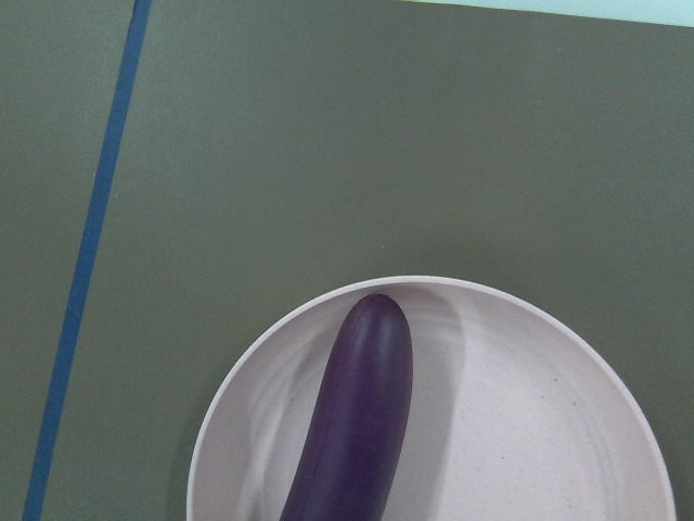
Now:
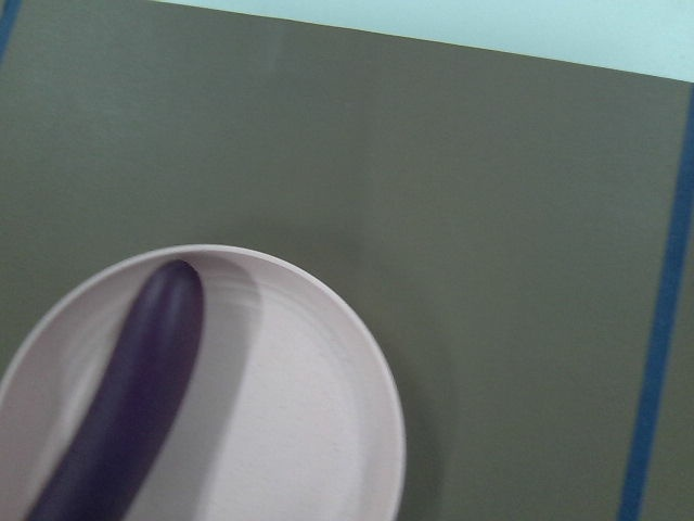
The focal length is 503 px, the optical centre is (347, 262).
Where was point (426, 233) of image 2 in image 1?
[650, 245]
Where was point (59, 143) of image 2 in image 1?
[214, 168]
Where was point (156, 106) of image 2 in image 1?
[317, 119]
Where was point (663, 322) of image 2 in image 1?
out of view
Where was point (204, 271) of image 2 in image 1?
[403, 305]
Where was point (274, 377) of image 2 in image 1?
[486, 418]
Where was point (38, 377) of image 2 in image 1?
[228, 427]
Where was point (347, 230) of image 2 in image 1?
[553, 246]
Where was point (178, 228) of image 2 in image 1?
[355, 254]
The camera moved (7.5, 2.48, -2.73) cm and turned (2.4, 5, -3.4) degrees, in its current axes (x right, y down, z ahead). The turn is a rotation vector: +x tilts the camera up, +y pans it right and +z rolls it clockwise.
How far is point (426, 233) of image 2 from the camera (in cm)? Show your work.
In image 1: (650, 245)
Lens distortion: small
Without the rotation = (650, 245) rotated by (-2.4, -5, 3.4) degrees = (593, 282)
Parallax in x = 593 - 426 = 167 px
Pixels from centre = 593 - 347 = 246 px
Depth = (focal length × move right - pixels from centre × move ahead) / parallax = (503 × 7.5 - 246 × (-2.73)) / 167 = (3772.5 - (-671.58)) / 167 = 4444.08 / 167 = 26.6 cm
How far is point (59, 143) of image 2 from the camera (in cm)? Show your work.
In image 1: (214, 168)
Lens distortion: small
Without the rotation = (214, 168) rotated by (-2.4, -5, 3.4) degrees = (172, 178)
Parallax in x = 172 - 59 = 113 px
Pixels from centre = 172 - 347 = -175 px
Depth = (focal length × move right - pixels from centre × move ahead) / parallax = (503 × 7.5 - (-175) × (-2.73)) / 113 = (3772.5 - 477.75) / 113 = 3294.75 / 113 = 29.2 cm
